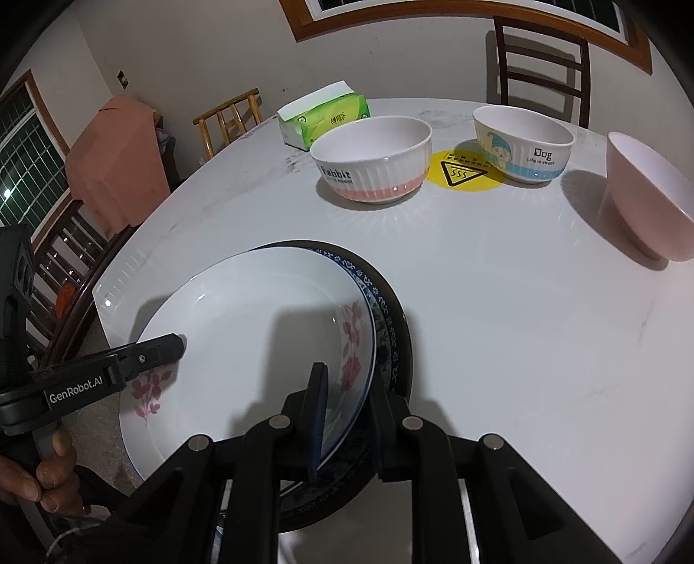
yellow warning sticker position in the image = column 464, row 171
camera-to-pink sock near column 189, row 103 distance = Not in frame.
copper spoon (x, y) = Can't see any copper spoon.
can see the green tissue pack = Yes.
